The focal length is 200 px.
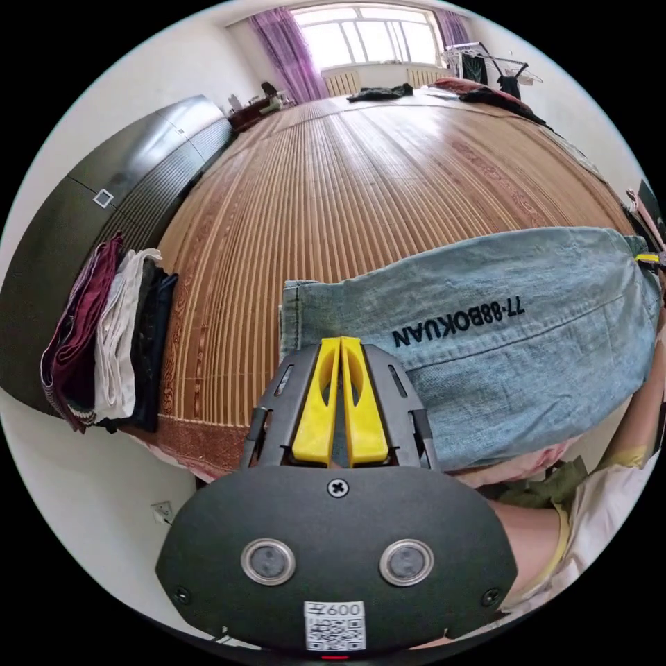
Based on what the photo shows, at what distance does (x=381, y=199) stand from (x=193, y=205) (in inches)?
33.62

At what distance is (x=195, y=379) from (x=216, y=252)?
29.6cm

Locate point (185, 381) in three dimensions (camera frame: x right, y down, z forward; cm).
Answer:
(-28.1, 7.6, 30.1)

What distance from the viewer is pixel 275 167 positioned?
47.9cm

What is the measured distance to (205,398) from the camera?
0.917ft

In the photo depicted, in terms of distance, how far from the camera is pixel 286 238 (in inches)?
13.57

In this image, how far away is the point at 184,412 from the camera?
0.28m

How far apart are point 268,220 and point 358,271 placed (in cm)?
26.9

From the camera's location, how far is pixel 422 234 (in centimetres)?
27.3

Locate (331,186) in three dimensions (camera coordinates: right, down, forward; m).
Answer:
(-0.010, -0.350, 0.369)

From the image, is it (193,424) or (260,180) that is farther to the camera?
(260,180)

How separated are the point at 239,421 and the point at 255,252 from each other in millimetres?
308

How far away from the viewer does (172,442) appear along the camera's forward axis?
0.26 m

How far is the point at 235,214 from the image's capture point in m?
0.43

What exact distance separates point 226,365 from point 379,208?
38.1cm

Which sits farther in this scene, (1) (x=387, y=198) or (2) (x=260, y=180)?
(2) (x=260, y=180)

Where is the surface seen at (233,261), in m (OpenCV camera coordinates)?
(-0.214, -0.164, 0.360)

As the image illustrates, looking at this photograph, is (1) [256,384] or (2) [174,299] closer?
(1) [256,384]

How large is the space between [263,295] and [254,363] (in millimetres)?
114

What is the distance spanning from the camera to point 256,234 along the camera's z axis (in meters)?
0.37

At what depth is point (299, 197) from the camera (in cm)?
38.1
